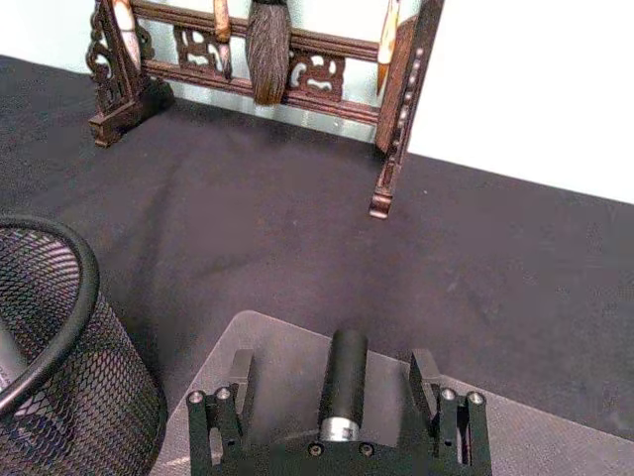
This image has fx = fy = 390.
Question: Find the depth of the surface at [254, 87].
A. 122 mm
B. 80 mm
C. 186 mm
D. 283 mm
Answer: D

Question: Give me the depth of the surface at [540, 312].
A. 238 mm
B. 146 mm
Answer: A

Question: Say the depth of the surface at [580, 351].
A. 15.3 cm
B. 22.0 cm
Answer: B

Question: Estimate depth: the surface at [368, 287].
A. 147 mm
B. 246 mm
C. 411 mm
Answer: B

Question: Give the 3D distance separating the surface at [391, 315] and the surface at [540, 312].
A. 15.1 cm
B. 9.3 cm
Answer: B

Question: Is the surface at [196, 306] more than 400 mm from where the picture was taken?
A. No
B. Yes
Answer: A

